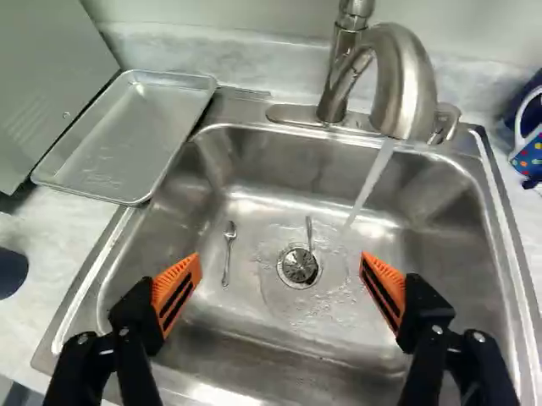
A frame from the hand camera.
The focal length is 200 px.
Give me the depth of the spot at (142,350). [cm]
9.5
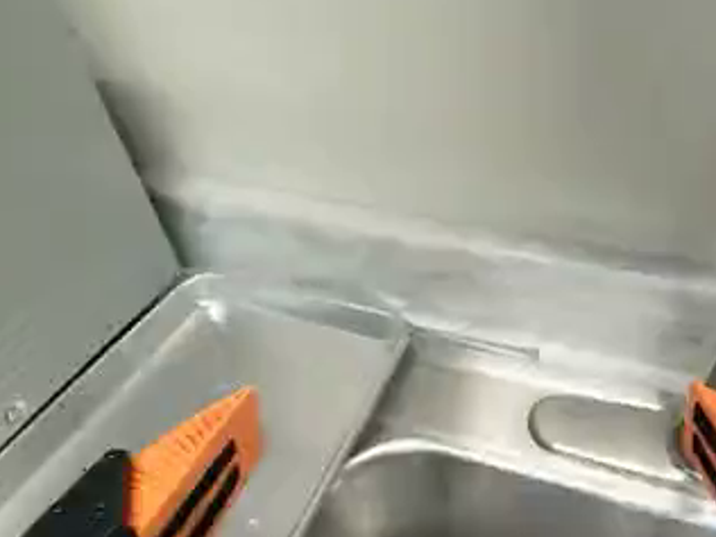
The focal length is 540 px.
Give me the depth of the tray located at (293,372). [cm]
48.2
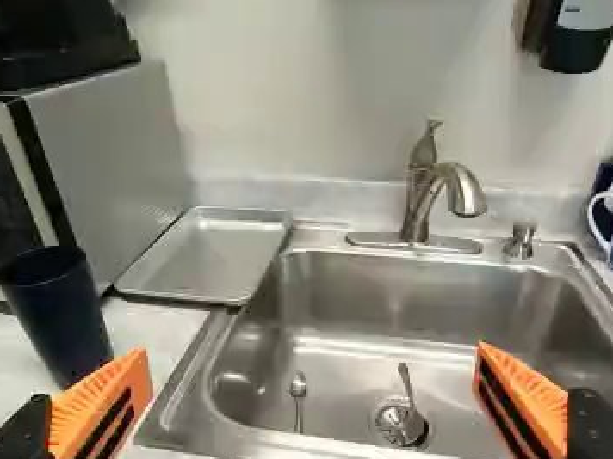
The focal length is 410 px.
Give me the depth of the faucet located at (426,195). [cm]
70.3
